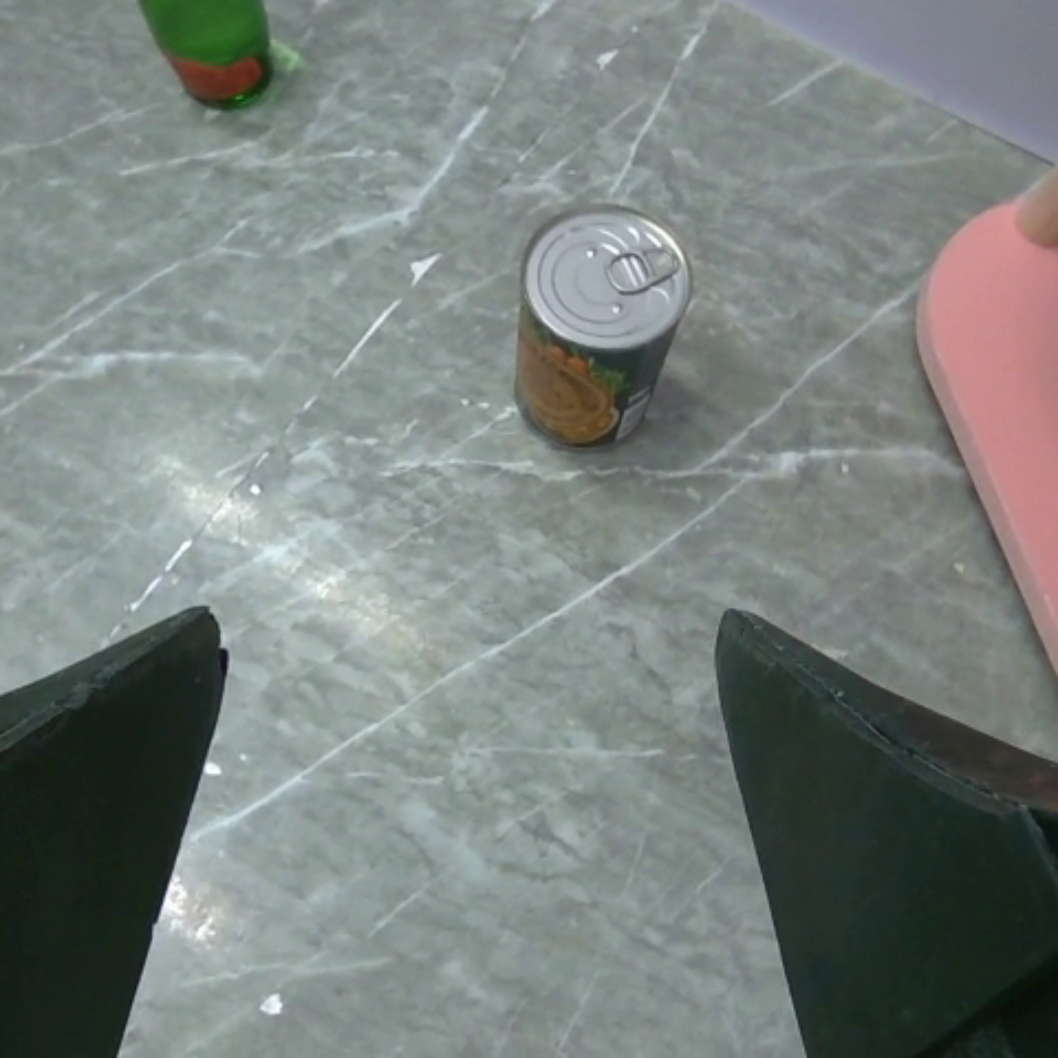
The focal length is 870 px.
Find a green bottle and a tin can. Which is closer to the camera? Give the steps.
Green bottle: pixel (210, 40), depth ≈ 49.0 cm
Tin can: pixel (600, 327), depth ≈ 36.9 cm
Compare the depths: 36.9 < 49.0
Closer: tin can
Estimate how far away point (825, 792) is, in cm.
10.0
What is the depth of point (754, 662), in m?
0.13
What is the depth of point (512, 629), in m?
0.43
